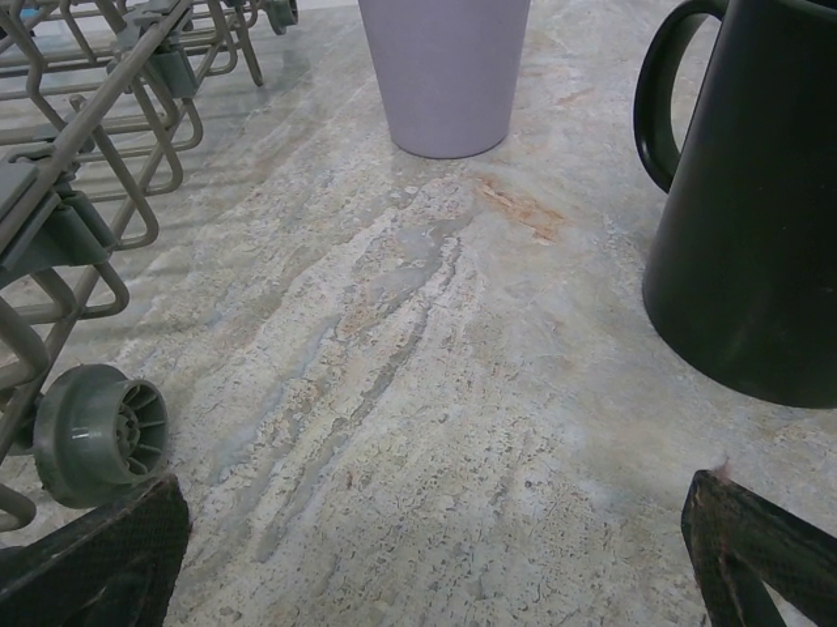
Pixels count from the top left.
Operator: Looking down the gripper's axis, how far ahead of the tips is the black mug at <752, 209> in cm? Number only.
Robot: 4.7
Operator: Up-down offset from the TCP line to the lilac cup at <445, 72>, per the wrist camera in cm?
Robot: up by 7.1
Operator: Say whether the arm needs to shift left or right to align with the black mug at <752, 209>.
Robot: right
